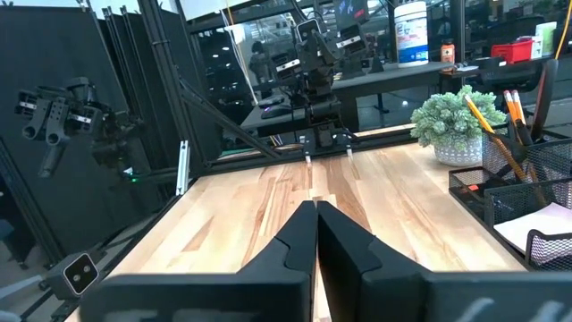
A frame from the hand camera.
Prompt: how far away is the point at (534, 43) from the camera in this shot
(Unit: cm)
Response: 211.2 centimetres.

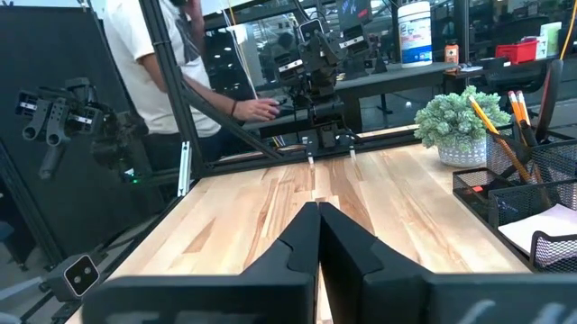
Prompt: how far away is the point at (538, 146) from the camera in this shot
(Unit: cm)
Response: 34.4 centimetres.

